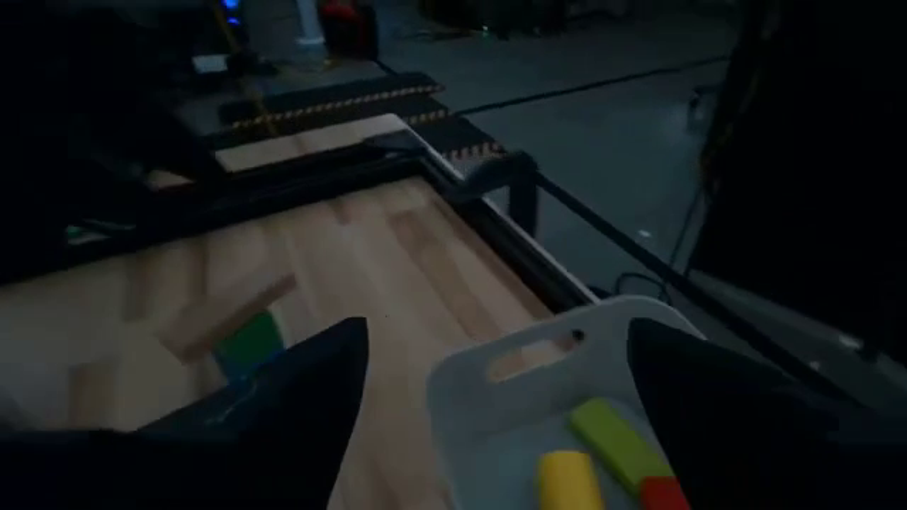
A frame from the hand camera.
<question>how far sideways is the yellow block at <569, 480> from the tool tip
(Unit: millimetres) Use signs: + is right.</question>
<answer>41</answer>
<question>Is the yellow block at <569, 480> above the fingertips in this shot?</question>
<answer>no</answer>
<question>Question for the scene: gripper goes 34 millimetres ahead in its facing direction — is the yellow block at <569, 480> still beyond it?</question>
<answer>yes</answer>
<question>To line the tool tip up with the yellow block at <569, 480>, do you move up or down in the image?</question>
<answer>down</answer>
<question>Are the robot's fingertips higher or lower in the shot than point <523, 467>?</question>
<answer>higher</answer>
